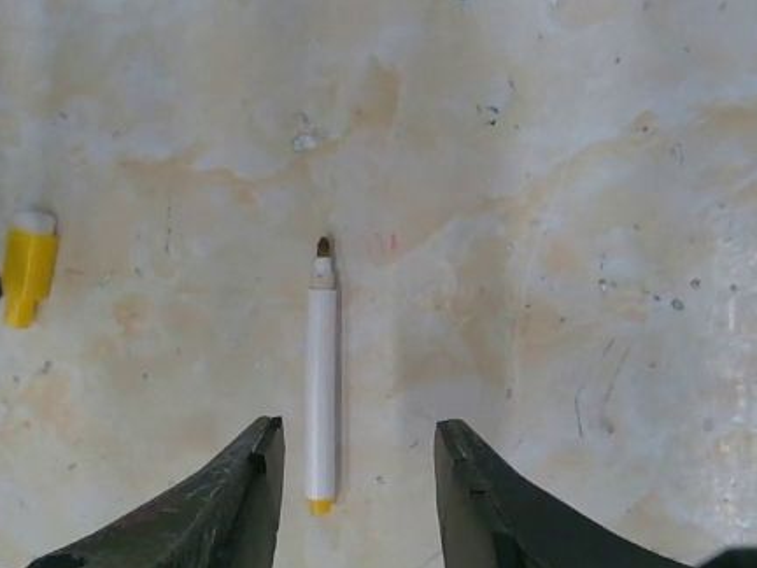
<question>Would the gripper miss the white pen at 321,290 by more than 2 cm if it went straight ahead?</question>
<answer>Yes.</answer>
<question>Looking at this image, would you say the yellow cap at 30,253 sits more than 6.8 cm from the gripper's fingertips in a direct line?</question>
<answer>Yes.</answer>
